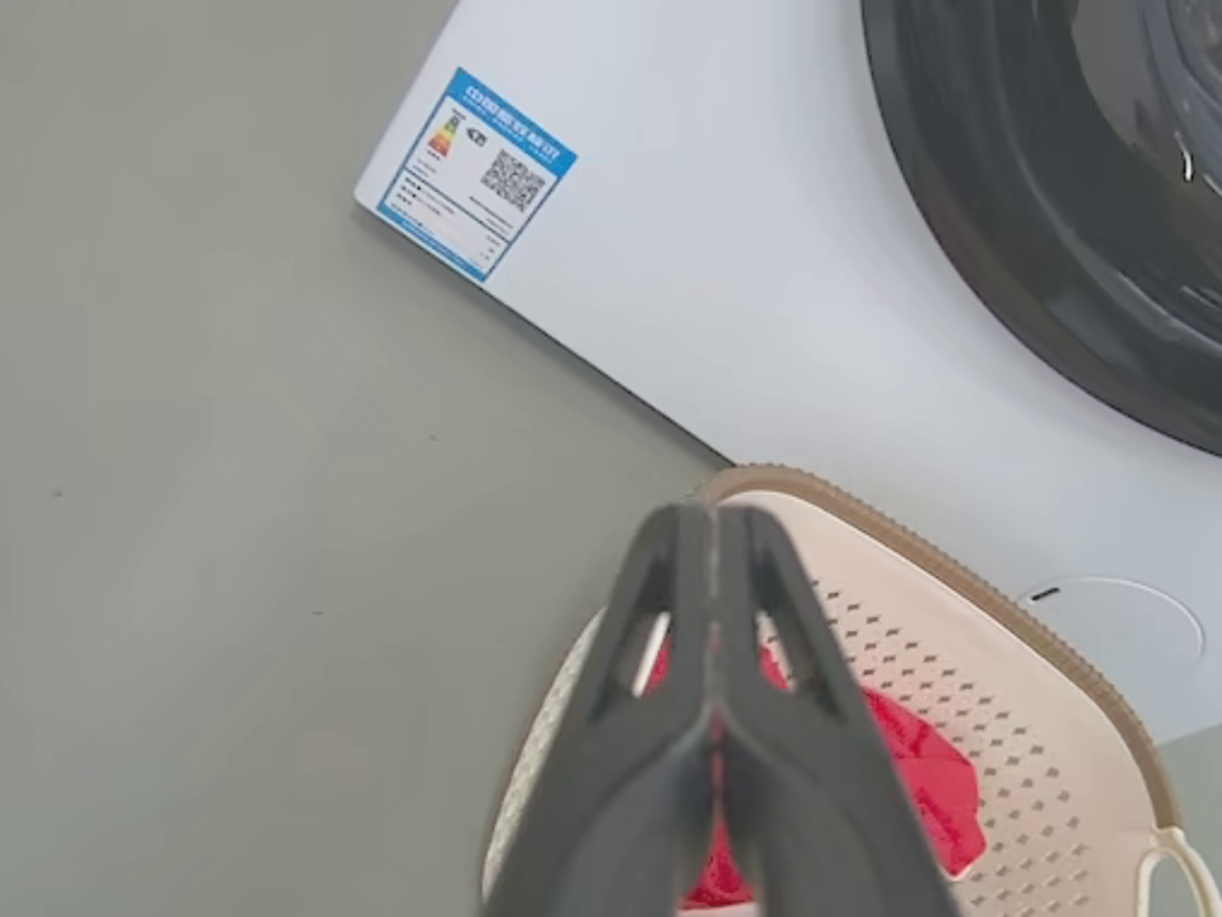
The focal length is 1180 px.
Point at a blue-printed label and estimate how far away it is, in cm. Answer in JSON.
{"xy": [483, 169], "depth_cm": 60.2}
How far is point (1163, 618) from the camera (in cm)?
68.3
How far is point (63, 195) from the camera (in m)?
0.573
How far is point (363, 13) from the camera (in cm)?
75.1
